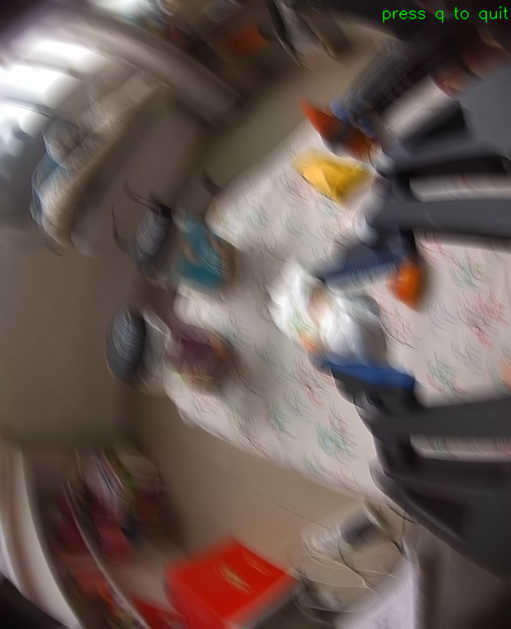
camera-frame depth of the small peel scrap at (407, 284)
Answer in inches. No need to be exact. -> Approximately 9 inches.
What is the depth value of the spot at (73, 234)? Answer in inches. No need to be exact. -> Approximately 19 inches.
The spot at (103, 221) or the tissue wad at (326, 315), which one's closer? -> The tissue wad at (326, 315).
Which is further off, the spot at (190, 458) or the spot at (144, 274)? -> The spot at (144, 274).
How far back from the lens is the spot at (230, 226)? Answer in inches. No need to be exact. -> Approximately 18 inches.
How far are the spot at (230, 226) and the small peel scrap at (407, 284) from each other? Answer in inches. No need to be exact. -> Approximately 14 inches.
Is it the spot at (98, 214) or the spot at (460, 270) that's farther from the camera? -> The spot at (98, 214).
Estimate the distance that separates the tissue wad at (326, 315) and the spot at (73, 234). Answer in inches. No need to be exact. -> Approximately 27 inches.
